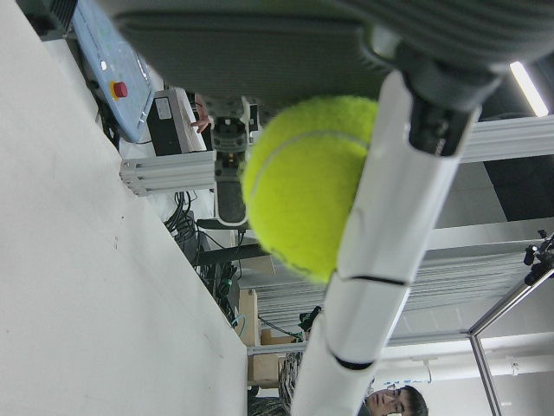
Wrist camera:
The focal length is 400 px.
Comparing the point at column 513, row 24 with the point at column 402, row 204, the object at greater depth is the point at column 402, row 204.
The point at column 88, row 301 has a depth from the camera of 507 millimetres.
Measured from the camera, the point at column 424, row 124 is 84 millimetres away.
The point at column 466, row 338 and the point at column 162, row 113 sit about 1388 millimetres from each other.
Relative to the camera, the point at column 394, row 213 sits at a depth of 93 millimetres.
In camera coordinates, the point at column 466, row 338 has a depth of 1565 millimetres.
